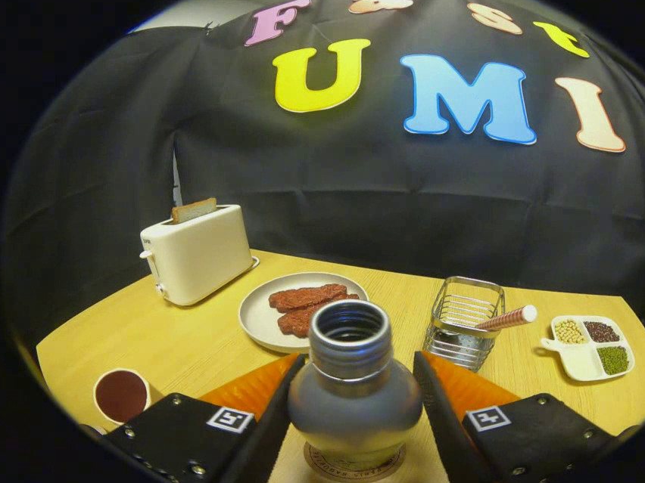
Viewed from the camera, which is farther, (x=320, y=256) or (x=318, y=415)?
(x=320, y=256)

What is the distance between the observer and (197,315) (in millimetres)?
409

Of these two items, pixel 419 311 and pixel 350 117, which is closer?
pixel 419 311

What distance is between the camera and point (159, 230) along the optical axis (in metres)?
0.41

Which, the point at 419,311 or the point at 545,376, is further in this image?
the point at 419,311

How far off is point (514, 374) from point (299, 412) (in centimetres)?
26.8

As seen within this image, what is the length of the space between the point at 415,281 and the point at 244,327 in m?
0.30

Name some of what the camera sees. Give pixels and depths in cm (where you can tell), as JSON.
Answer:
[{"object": "white toaster", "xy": [197, 253], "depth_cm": 45.6}, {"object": "white cup", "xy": [121, 395]}, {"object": "wire basket", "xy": [462, 322]}, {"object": "plate", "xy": [259, 318], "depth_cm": 36.1}, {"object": "grey metal bottle", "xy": [355, 401], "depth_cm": 7.8}, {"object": "round brown coaster", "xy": [356, 476]}]

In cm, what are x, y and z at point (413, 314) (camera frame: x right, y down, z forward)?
(12.7, 11.9, 32.0)

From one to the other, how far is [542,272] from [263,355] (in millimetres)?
638

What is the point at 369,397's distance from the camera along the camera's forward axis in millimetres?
79

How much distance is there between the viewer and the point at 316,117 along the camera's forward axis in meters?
0.60

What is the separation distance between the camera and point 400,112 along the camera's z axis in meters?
0.50

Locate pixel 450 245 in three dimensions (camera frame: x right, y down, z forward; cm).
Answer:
(30.4, 0.6, 54.0)

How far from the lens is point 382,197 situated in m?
0.59

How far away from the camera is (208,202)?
21.06 inches

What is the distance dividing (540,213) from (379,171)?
1.346ft

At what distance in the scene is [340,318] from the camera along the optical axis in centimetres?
9.6
